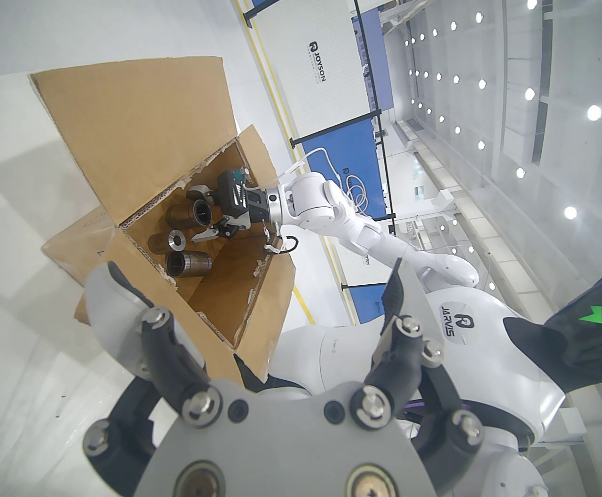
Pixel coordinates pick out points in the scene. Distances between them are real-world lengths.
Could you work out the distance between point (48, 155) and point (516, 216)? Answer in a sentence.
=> I get 681.0 cm.
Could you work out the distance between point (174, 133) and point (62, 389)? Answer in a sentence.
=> I get 36.3 cm.
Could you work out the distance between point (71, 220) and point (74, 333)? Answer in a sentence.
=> I get 16.1 cm.
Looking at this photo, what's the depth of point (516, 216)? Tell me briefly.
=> 456.5 cm from the camera.
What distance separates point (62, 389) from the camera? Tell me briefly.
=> About 27.3 cm from the camera.
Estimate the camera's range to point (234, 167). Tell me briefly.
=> Roughly 45.6 cm.
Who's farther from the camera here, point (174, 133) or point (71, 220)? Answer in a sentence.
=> Point (71, 220), it's more distant.
